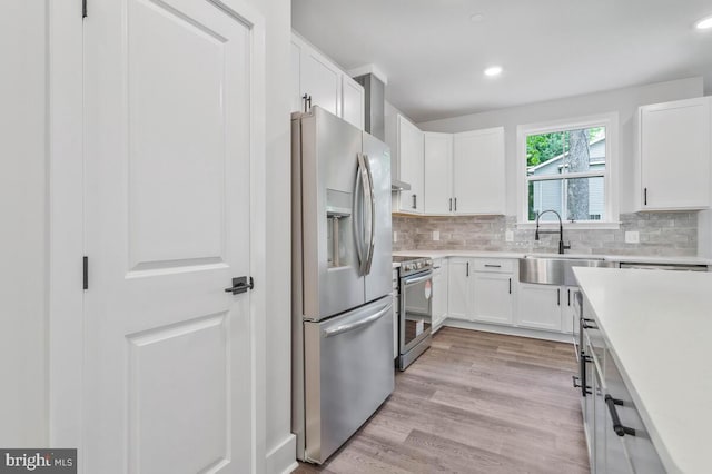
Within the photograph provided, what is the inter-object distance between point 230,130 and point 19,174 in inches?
28.5

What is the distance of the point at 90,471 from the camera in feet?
3.37

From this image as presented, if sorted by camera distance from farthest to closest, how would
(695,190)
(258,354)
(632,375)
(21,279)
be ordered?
1. (695,190)
2. (258,354)
3. (21,279)
4. (632,375)

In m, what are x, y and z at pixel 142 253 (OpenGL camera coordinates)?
(-0.71, -0.05, -1.16)

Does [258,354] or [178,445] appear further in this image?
[258,354]

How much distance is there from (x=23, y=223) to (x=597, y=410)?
1.89m

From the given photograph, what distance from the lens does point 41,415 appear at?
3.10 ft

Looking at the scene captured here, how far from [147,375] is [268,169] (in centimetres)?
98

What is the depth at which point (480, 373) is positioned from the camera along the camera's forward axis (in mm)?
2893

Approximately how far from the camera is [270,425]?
168 centimetres

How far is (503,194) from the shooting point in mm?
4297

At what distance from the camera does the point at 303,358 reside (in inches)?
71.7

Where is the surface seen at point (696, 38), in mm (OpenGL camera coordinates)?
(2737, 1594, -2805)

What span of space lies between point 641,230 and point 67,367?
4.79m

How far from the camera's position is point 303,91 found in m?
2.33

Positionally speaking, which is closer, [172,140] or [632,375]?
[632,375]

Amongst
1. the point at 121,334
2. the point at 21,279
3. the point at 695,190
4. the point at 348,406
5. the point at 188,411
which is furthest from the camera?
the point at 695,190

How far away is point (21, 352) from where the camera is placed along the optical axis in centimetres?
91

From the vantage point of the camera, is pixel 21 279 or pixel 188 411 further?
pixel 188 411

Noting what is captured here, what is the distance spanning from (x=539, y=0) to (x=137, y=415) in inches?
125

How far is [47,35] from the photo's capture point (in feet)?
3.10

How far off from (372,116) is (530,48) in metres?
1.44

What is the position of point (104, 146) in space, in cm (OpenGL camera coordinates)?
(-77, 28, -106)
